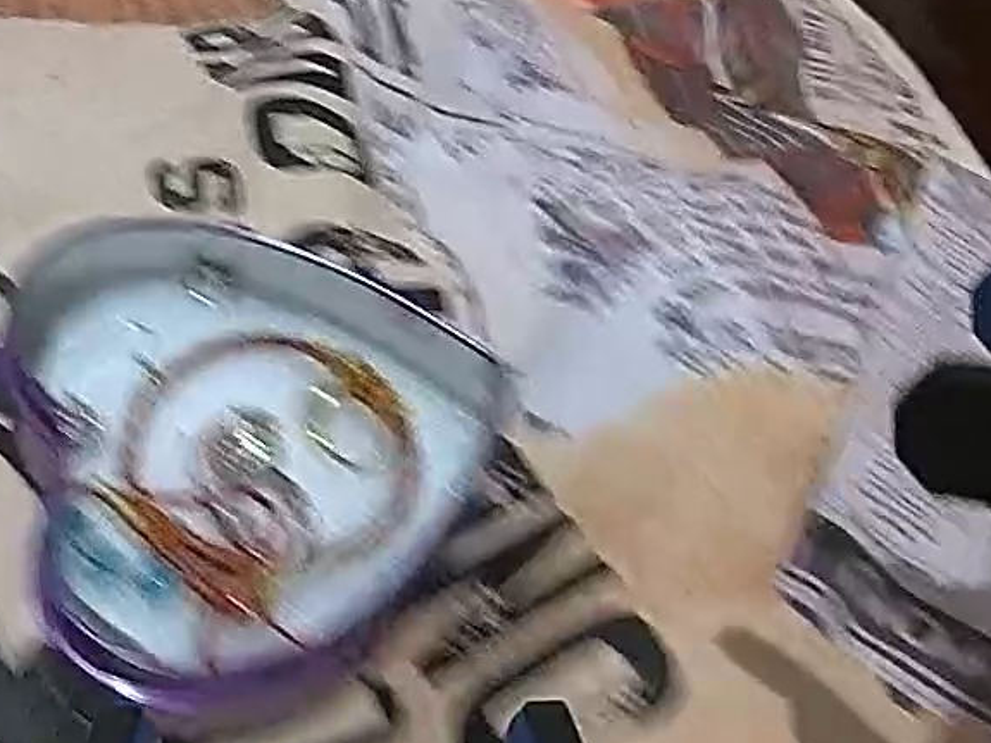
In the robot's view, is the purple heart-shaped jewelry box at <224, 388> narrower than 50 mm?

No.

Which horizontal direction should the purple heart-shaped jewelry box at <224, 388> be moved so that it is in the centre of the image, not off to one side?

right

